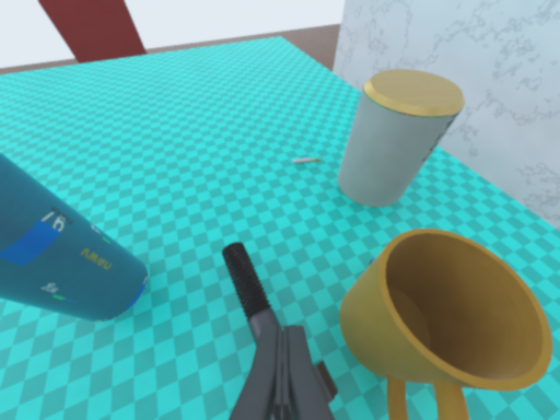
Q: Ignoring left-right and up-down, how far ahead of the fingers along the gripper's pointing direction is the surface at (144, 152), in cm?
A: 20cm
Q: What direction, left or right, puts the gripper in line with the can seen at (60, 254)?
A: left
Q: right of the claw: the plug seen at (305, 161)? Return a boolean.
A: true
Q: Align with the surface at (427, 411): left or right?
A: right
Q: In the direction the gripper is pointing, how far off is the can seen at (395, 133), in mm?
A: 74mm
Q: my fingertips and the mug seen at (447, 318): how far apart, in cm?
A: 11cm
